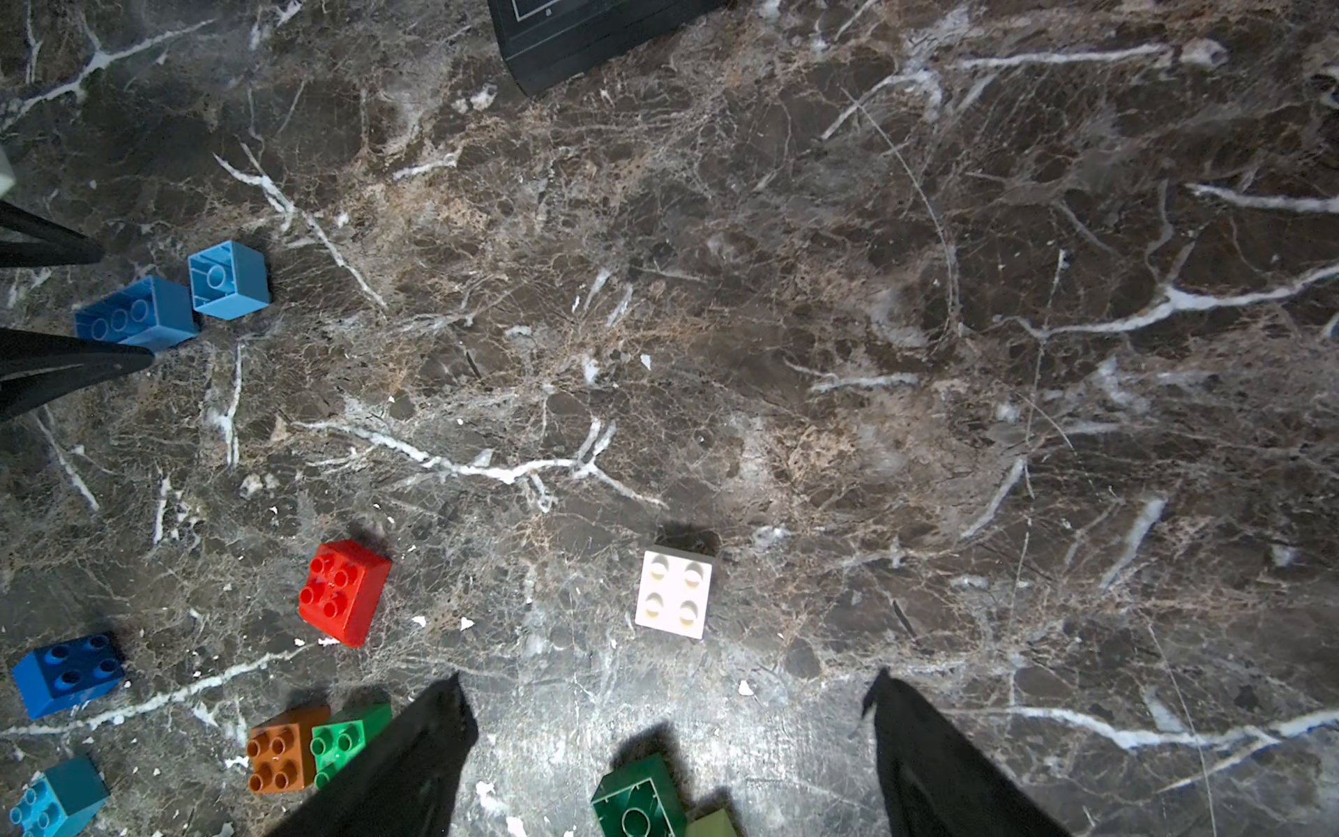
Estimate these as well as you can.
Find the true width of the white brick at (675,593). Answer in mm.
32 mm
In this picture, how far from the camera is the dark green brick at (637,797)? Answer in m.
0.215 m
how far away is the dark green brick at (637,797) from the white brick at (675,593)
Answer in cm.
8.9 cm
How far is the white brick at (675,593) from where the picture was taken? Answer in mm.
215 mm
